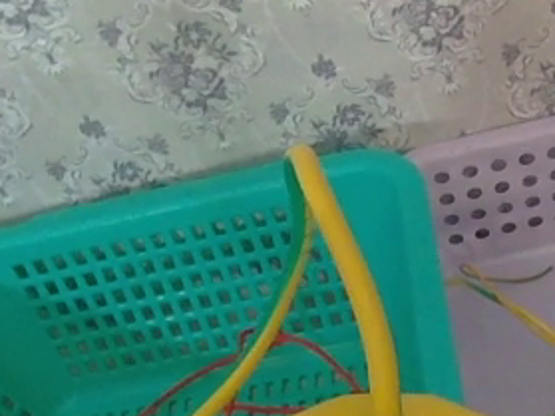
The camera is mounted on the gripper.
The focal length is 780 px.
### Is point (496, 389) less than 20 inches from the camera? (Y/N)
Y.

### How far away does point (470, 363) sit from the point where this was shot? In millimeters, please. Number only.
389

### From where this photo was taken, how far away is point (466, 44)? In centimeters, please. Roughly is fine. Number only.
36

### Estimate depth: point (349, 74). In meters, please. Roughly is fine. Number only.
0.37

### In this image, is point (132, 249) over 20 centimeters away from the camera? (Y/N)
Y.

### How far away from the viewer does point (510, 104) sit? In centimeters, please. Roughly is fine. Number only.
38

